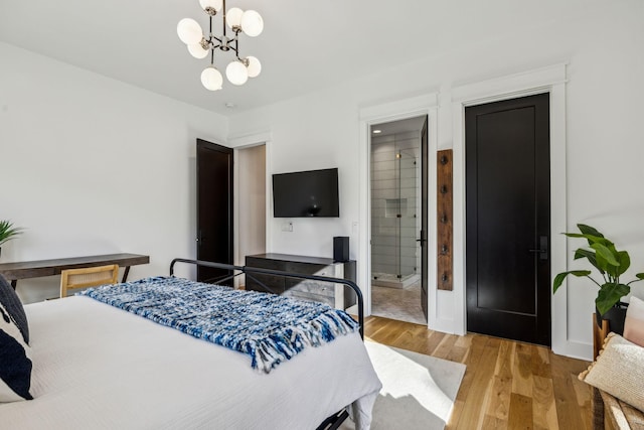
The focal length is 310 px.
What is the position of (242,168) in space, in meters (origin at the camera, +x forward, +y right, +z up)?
(4.92, -1.28, 0.74)

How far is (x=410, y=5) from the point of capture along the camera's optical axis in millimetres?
2348

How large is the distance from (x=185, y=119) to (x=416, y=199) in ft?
12.4

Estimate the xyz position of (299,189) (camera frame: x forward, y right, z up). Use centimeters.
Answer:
(391, -29, 32)

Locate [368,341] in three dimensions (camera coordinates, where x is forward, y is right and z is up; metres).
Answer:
(2.80, 0.42, -1.15)

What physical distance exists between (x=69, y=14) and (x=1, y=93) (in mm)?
1095

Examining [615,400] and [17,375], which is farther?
[615,400]

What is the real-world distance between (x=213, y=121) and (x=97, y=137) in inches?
63.0

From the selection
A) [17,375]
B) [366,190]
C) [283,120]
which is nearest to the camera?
[17,375]

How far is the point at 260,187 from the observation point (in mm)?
5410

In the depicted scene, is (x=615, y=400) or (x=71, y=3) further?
(x=71, y=3)

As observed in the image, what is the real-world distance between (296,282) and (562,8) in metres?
3.44

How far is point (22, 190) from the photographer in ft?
9.47

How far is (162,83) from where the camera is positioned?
3.63 m

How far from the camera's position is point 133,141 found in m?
3.71

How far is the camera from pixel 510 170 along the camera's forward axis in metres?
2.79

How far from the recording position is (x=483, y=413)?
5.85ft

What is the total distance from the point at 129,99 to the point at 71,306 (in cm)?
287

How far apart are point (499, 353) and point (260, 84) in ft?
12.1

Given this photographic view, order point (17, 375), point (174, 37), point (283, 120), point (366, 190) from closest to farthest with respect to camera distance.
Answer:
point (17, 375) → point (174, 37) → point (366, 190) → point (283, 120)

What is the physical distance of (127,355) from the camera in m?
1.06

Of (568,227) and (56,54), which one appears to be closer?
(568,227)

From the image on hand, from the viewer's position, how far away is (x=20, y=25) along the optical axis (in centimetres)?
256
